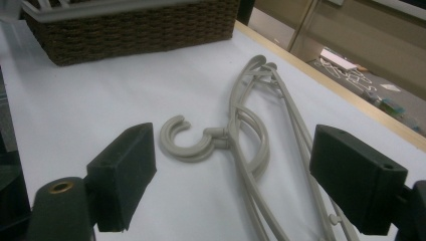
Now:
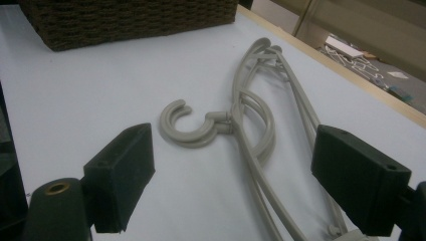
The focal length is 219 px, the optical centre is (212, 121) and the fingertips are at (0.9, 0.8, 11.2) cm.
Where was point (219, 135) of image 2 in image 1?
[216, 150]
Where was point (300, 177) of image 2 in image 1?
[293, 191]
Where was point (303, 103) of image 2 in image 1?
[296, 120]
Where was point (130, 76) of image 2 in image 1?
[131, 91]
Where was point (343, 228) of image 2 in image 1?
out of view
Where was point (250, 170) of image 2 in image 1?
[245, 183]
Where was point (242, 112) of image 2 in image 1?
[238, 128]
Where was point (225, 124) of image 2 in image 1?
[222, 139]
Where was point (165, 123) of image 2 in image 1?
[164, 137]
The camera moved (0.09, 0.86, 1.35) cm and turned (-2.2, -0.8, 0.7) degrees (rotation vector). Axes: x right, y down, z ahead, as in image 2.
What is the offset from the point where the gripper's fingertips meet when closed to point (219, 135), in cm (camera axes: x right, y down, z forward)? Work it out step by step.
Same point in image 1: (216, 150)
Lens distortion: small
Without the rotation = (216, 150) rotated by (2.2, 0.8, -0.7) degrees = (219, 141)
Shift in y = 141 - 135 = 6 px, too small to triangulate
Estimated depth ≈ 26.5 cm
Right of the camera = (x - centre x) · depth / focal length = (219 - 212) · 26.5 / 219 = 0.8 cm
Down from the camera = (y - centre y) · depth / focal length = (135 - 121) · 26.5 / 219 = 1.7 cm
From the fingertips = (right, down, depth) - fingertips = (0.8, 1.7, 26.5) - (0.9, 0.8, 11.2) = (-0.1, 0.9, 15.3) cm
Between the fingers? no
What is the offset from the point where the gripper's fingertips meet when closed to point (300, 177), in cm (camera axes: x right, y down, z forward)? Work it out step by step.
Same point in image 1: (293, 191)
Lens distortion: small
Without the rotation = (293, 191) rotated by (2.2, 0.8, -0.7) degrees = (296, 181)
Shift in x = 296 - 300 = -4 px, too small to triangulate
Estimated depth ≈ 24.2 cm
Right of the camera ≈ 9.9 cm
Down from the camera ≈ 6.2 cm
From the fingertips = (right, down, depth) - fingertips = (9.9, 6.2, 24.2) - (0.9, 0.8, 11.2) = (9.0, 5.4, 13.0) cm
Between the fingers? no
